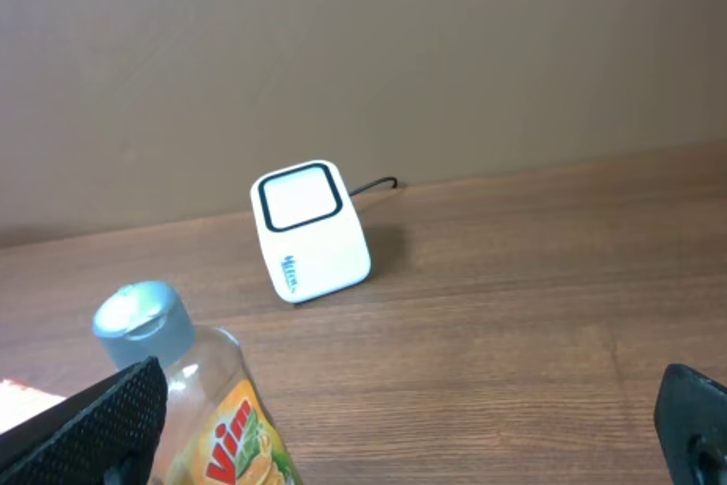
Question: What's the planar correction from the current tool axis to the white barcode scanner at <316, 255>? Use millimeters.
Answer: 86 millimeters left / 158 millimeters down

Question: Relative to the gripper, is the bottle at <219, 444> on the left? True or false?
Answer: true

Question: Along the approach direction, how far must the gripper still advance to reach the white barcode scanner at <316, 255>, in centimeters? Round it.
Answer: around 32 centimeters

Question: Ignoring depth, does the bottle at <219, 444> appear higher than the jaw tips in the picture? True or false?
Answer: false

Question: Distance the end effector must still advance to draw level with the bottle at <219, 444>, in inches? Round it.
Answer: around 3 inches

